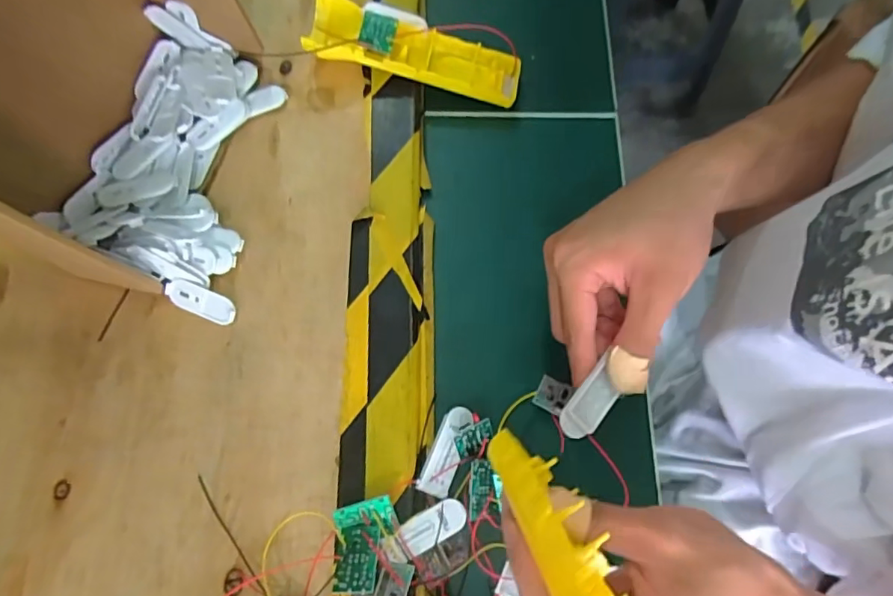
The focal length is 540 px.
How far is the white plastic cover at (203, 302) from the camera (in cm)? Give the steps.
Edges: (163, 286), (235, 316)
Physical size ≈ 5.2 cm
Size in the image = √((235 - 163)² + (316 - 286)²) = 78 px
Depth = focal length · physical size / size in the image = 540 · 5.2 / 78 = 36.0 cm
